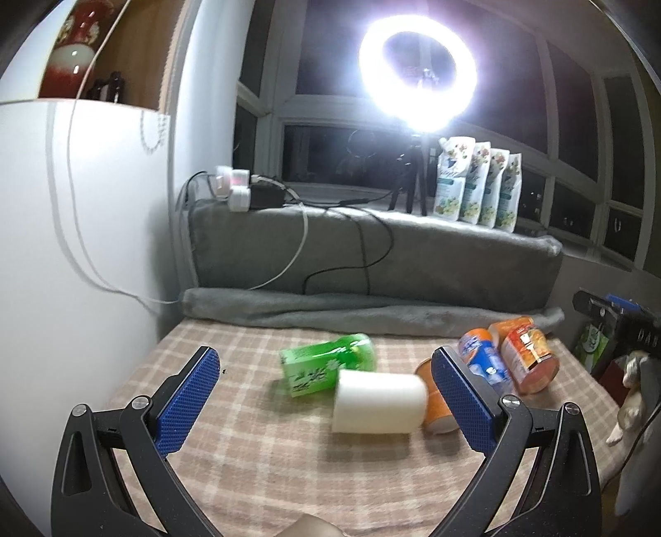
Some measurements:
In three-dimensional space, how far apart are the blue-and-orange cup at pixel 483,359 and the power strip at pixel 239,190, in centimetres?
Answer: 45.6 centimetres
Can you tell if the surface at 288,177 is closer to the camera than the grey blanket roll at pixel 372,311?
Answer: Nope
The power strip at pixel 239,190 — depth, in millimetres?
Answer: 394 millimetres
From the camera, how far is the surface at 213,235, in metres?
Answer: 0.438 metres
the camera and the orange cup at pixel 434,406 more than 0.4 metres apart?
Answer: Nope
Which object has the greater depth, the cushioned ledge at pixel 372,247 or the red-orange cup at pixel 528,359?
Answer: The cushioned ledge
